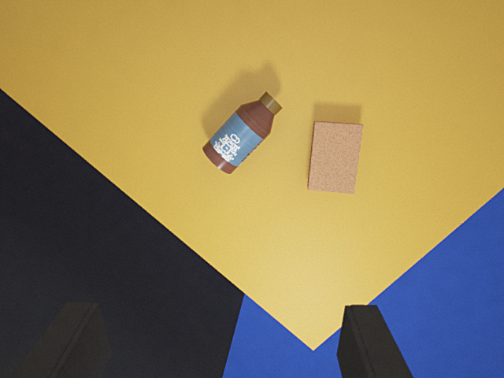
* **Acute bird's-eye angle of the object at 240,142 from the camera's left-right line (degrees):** 46
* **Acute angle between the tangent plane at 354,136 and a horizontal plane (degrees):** 0
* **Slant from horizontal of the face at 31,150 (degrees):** 90
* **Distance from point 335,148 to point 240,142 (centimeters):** 12.4
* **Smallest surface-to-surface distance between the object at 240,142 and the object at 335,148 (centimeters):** 4.5
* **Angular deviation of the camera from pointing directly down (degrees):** 15
